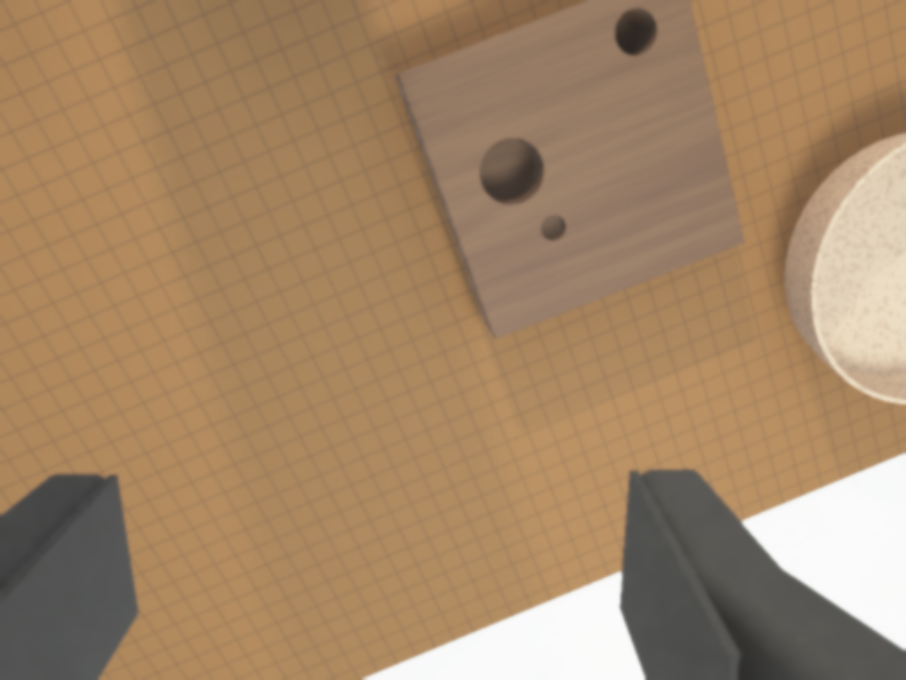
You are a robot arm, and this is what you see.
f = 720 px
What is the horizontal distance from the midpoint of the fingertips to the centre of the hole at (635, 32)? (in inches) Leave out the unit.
5
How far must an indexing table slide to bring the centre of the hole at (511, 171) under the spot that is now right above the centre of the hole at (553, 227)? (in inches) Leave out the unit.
1
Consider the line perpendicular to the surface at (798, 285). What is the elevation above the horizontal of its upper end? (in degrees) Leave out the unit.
9
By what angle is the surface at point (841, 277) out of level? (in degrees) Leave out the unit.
0
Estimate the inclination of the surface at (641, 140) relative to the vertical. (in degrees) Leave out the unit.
90
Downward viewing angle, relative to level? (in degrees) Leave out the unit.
71
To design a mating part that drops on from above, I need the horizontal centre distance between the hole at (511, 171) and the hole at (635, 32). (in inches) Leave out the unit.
2
